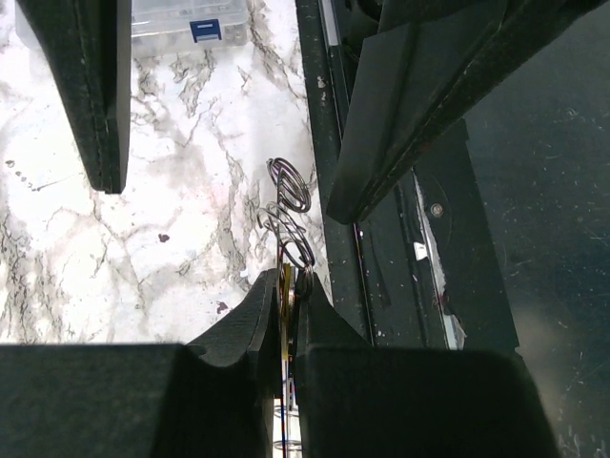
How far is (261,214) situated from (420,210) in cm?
14.6

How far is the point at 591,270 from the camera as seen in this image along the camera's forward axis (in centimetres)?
34.2

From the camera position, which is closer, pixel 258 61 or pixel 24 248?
pixel 24 248

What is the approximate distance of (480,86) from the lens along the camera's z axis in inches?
3.34

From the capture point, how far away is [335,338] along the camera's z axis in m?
0.081

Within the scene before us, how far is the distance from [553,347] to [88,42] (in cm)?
38.1

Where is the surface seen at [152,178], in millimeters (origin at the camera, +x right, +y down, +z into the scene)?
(-141, -49, 336)

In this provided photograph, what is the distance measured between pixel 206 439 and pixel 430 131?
82 mm

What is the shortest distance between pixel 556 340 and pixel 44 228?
452 mm

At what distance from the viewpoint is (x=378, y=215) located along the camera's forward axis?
34.5 centimetres

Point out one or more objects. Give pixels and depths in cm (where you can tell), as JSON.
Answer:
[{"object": "clear plastic box", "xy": [182, 19]}, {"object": "key", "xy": [284, 284], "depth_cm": 12.6}]

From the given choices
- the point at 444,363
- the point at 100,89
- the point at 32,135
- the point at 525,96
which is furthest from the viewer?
the point at 525,96

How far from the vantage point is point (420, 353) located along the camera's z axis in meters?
0.033

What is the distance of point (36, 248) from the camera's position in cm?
31.1

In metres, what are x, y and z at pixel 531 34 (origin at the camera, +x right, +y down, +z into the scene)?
(0.046, -0.041, 0.076)

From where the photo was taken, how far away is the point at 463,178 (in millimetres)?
358

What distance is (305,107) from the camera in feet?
1.211

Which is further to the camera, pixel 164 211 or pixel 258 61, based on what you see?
pixel 258 61
